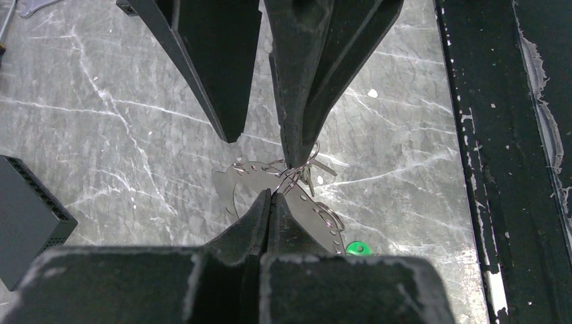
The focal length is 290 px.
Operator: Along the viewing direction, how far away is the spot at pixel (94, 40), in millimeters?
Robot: 436
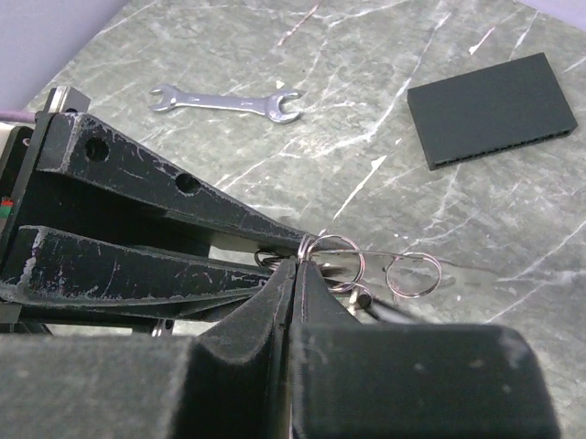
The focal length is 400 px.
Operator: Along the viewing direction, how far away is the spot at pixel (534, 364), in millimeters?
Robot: 32
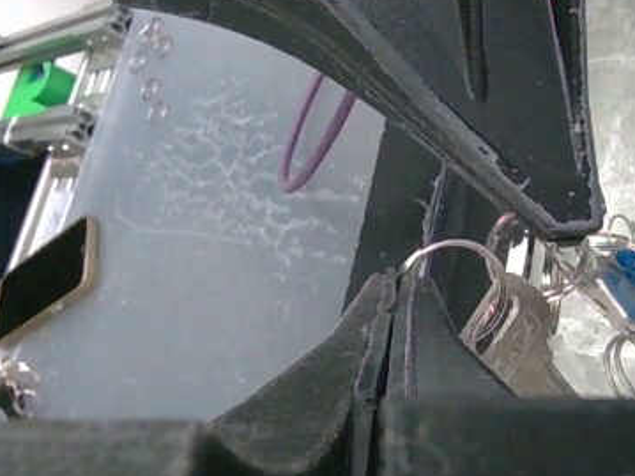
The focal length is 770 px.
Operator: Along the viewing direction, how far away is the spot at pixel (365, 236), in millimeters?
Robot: 474
